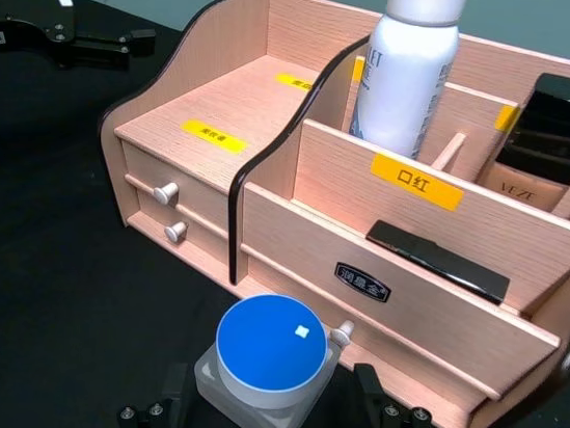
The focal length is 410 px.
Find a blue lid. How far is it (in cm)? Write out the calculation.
Location: (271, 344)
Edge pixels: (216, 342), (326, 342)
Apparent span = 326 - 216 = 110 px
Physical span ≈ 5.3 cm
Depth = focal length * physical span / apparent span = 410 * 5.3 / 110 = 19.8 cm
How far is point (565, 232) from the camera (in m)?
0.185
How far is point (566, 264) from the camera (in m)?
0.193
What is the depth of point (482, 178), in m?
0.229
